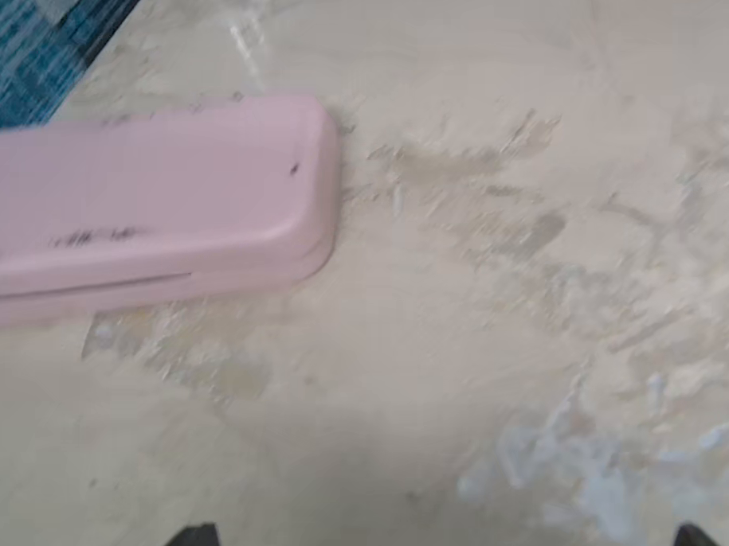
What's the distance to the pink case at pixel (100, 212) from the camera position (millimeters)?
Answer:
Estimated at 187 mm.
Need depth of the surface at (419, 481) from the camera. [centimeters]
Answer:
Its depth is about 14.5 cm.
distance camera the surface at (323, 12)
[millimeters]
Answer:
About 278 mm.
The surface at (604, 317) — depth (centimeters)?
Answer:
The camera is 15.3 cm from the surface at (604, 317).
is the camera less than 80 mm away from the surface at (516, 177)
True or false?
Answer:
false
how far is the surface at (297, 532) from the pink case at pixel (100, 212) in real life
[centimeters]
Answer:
~11.3 cm
